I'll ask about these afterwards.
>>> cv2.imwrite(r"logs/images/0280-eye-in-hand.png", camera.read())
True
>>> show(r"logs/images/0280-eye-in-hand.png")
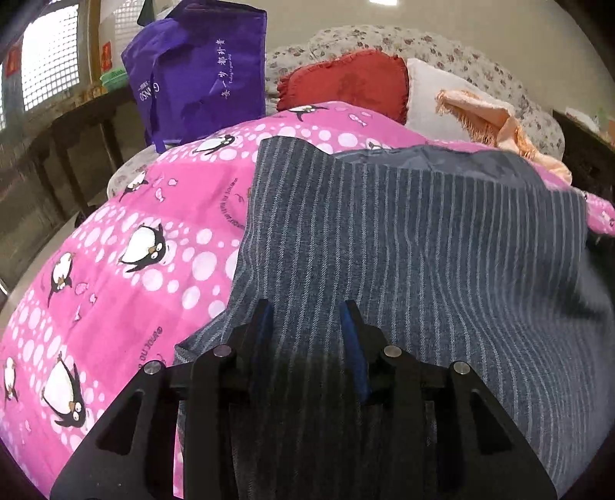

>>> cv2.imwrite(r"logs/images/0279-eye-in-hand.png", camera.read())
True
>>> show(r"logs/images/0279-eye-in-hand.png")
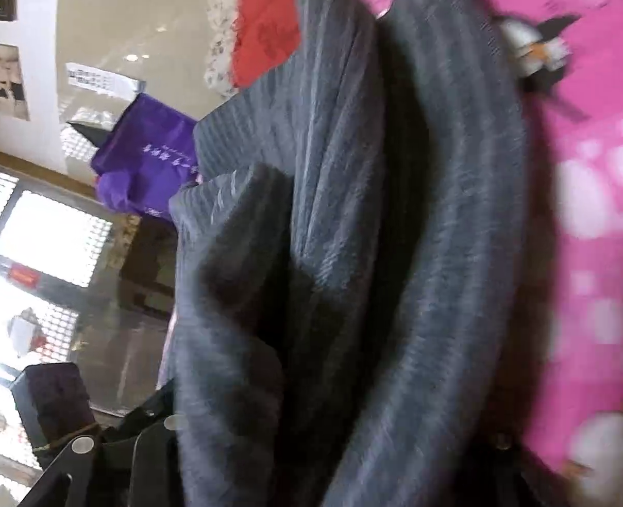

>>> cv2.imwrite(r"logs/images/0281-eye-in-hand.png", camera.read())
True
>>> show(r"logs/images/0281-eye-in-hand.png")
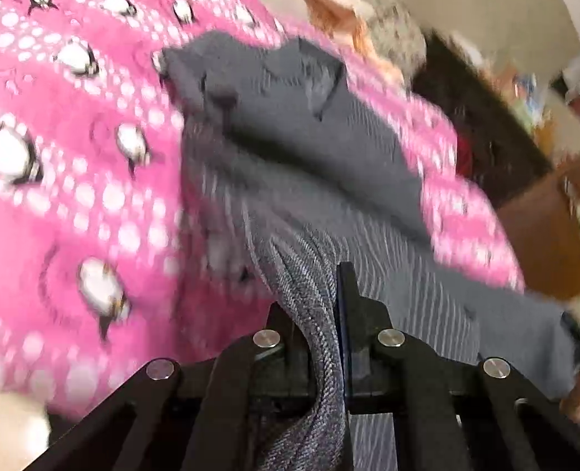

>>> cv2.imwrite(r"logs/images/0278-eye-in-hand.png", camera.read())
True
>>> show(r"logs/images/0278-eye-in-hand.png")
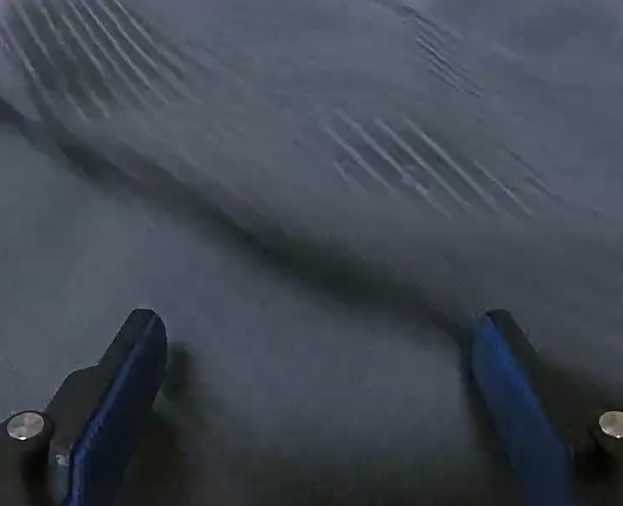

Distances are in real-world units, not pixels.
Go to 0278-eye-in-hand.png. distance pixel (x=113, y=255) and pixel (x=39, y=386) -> 5.0 cm
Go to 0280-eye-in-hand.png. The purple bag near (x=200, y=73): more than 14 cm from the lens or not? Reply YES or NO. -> YES
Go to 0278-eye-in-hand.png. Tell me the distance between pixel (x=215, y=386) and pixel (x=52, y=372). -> 4.7 cm
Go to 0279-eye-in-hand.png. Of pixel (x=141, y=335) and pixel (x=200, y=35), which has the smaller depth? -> pixel (x=200, y=35)
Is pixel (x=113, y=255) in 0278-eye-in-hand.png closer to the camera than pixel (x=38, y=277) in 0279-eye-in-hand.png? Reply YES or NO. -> YES
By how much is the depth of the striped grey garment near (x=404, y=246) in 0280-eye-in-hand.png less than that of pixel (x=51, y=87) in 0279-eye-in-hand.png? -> 113.0 cm
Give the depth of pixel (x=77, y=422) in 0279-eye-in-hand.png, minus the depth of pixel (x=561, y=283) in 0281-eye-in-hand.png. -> -55.8 cm
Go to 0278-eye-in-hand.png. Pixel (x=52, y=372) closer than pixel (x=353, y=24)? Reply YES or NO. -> YES
